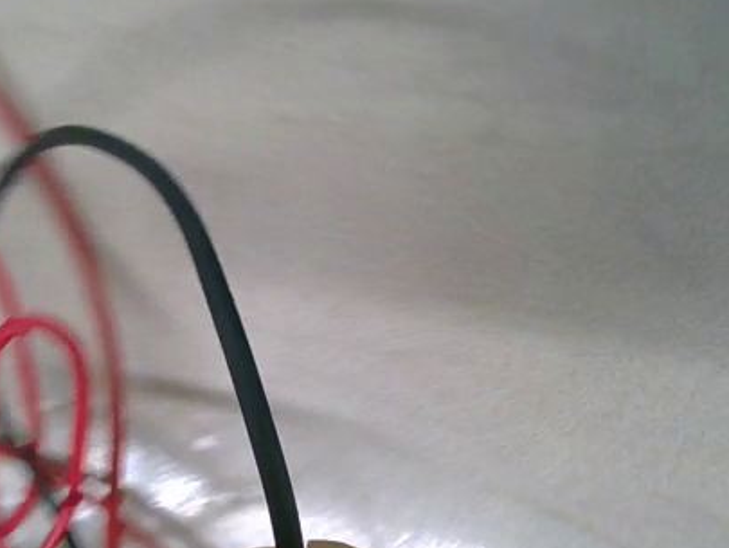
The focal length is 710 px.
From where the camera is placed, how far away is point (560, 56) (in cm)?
13.9

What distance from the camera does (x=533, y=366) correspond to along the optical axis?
0.481 feet

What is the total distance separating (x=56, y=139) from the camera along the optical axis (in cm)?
15.3

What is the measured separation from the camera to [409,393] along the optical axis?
0.15m

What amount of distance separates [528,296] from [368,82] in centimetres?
5.3

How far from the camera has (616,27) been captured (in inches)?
5.42

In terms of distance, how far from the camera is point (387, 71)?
0.14 meters

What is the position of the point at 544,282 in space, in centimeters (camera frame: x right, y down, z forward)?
(3.5, 0.2, 14.5)

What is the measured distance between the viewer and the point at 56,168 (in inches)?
6.08

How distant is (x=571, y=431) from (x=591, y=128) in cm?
6.0

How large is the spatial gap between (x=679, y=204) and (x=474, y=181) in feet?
0.12

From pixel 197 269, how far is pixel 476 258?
0.184 ft

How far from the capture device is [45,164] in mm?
155

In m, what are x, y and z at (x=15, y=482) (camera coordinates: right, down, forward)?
(-0.087, 0.052, 0.166)

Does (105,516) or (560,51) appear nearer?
(560,51)

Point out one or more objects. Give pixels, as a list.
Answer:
- black cable (227, 330)
